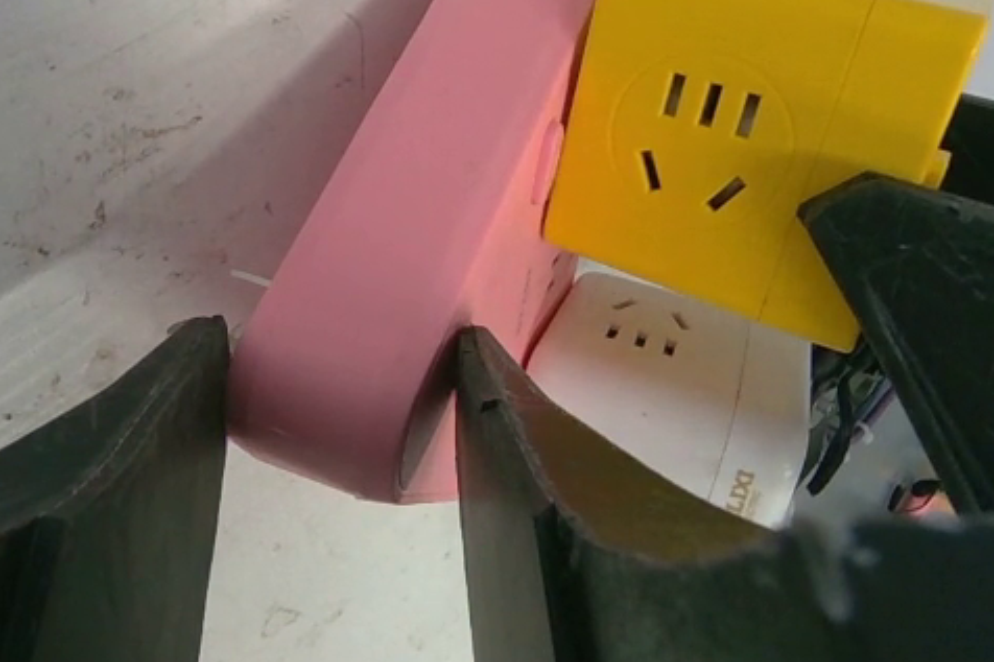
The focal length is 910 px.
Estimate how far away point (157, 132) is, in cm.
16.8
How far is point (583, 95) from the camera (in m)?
0.17
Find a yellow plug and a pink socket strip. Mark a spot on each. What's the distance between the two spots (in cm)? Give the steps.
Yellow plug: at (779, 59), depth ≈ 14.5 cm
Pink socket strip: at (424, 257), depth ≈ 14.5 cm
Gap in the image plane ≈ 6.6 cm
Depth gap = 14.5 - 14.5 = 0.0 cm
Total distance = √(gap in the image plane² + depth gap²) = √(6.6² + 0.0²) = 6.6 cm
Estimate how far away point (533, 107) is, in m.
0.16
